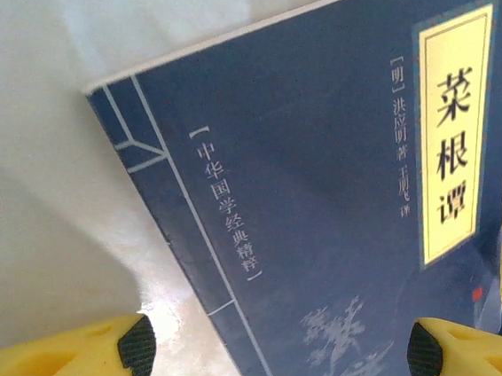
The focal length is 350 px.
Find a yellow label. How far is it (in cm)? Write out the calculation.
Position in the image: (457, 132)
Edges: (435, 259), (457, 15)
Span in pixels = sqrt((457 - 435)**2 + (259 - 15)**2) = 245 px
Physical span ~ 9.4 cm
Depth = focal length * physical span / span in pixels = 350 * 9.4 / 245 = 13.4 cm
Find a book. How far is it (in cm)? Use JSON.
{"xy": [337, 230], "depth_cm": 11.4}
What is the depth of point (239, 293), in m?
0.104
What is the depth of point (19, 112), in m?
0.067
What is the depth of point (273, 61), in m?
0.082
